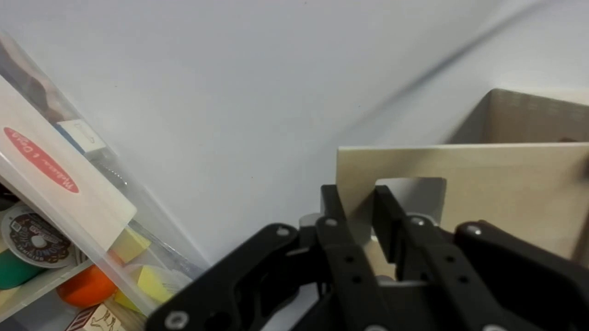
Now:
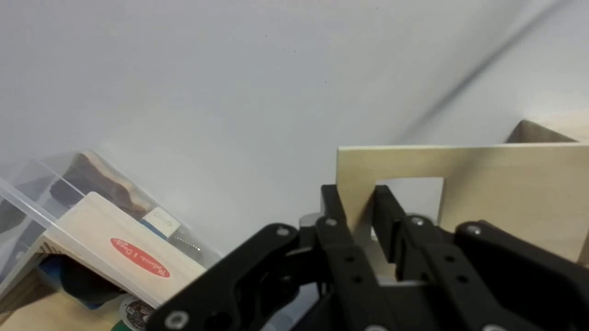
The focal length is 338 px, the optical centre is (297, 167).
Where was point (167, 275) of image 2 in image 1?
[75, 190]
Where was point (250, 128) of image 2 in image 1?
[209, 43]
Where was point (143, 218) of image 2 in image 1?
[59, 123]
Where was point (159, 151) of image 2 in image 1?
[95, 52]
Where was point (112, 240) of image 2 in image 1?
[7, 129]
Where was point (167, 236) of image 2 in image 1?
[86, 151]
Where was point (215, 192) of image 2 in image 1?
[155, 114]
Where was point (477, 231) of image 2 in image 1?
on the gripper
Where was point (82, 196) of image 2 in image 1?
out of view
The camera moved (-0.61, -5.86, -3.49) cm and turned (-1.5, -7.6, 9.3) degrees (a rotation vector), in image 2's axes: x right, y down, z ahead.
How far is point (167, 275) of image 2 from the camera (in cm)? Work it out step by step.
In image 1: (75, 190)
Lens distortion: small
Without the rotation = (75, 190) rotated by (1.5, 7.6, -9.3) degrees = (140, 209)
Parallax in y = 209 - 275 = -66 px
Pixels from centre = 209 - 167 = 42 px
Depth = (focal length * move down - pixels from centre * move ahead) / parallax = (338 * (-5.86) - 42 * (-3.49)) / (-66) = (-1980.68 - (-146.58)) / (-66) = -1834.1 / (-66) = 27.8 cm
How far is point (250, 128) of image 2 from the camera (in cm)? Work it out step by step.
In image 1: (209, 43)
Lens distortion: small
Without the rotation = (209, 43) rotated by (1.5, 7.6, -9.3) degrees = (236, 49)
Parallax in y = 49 - 128 = -79 px
Pixels from centre = 49 - 167 = -118 px
Depth = (focal length * move down - pixels from centre * move ahead) / parallax = (338 * (-5.86) - (-118) * (-3.49)) / (-79) = (-1980.68 - 411.82) / (-79) = -2392.5 / (-79) = 30.3 cm
